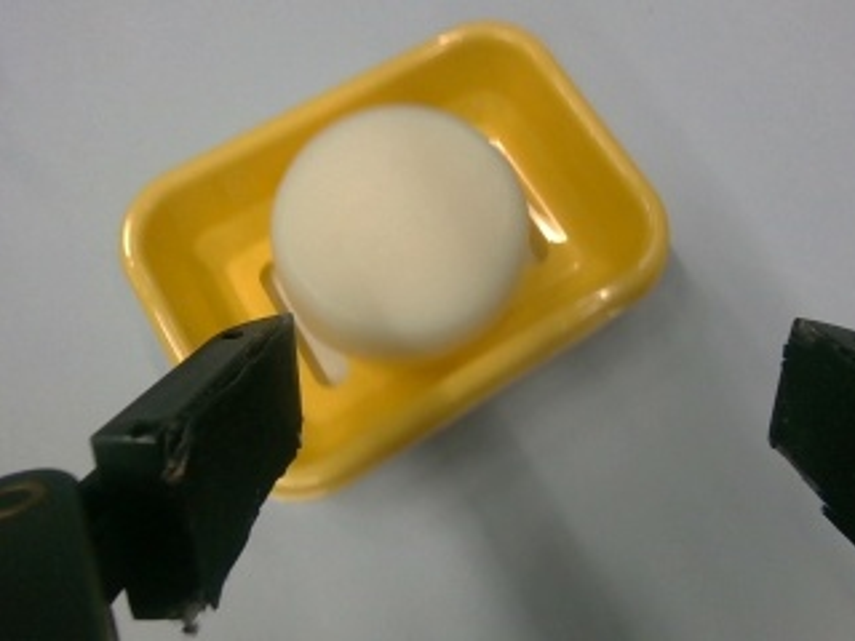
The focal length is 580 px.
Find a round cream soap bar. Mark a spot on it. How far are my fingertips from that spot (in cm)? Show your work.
Where the fingertips would meet: at (523, 353), depth ≈ 11.2 cm
Round cream soap bar: at (402, 215), depth ≈ 13.9 cm
Ahead = object depth − fingertip depth = 13.9 − 11.2 = 2.7 cm
Right of the fingertips ≈ -2.7 cm
Down from the fingertips ≈ -3.2 cm
Total distance = √(ahead² + right² + down²) = √(2.7² + (-2.7)² + (-3.2)²) = 5.0 cm
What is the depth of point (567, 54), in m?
0.21
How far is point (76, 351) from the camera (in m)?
0.18
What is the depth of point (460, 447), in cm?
17.5
